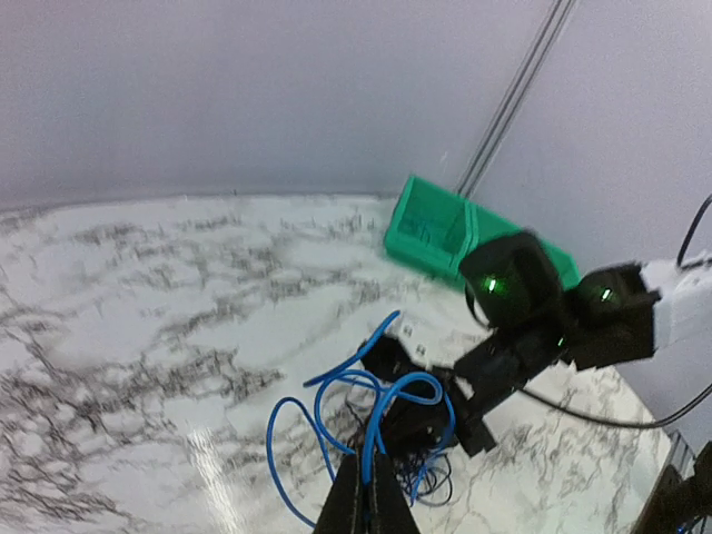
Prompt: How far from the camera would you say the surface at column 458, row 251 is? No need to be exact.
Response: It's 55 centimetres away.

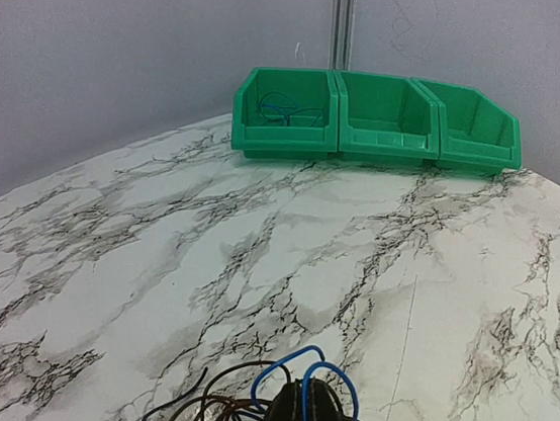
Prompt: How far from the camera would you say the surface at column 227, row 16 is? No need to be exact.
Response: It's 50 centimetres away.

